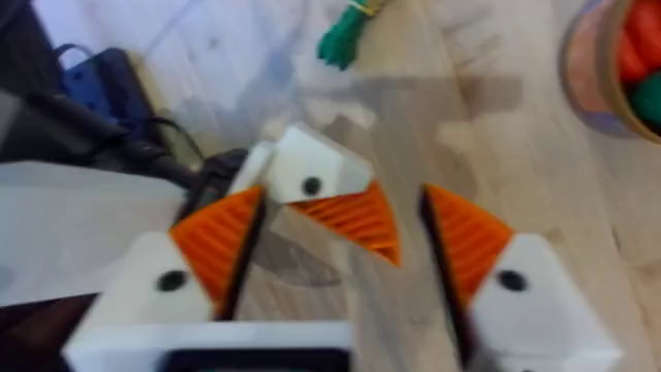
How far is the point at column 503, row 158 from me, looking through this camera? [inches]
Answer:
14.0 in.
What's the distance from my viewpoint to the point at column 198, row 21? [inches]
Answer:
14.4 in.
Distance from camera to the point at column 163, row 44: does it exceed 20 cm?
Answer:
Yes.
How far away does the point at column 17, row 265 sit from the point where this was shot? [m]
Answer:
0.150 m.
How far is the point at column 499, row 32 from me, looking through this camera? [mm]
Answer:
334 mm.
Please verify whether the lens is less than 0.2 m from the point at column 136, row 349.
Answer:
Yes.
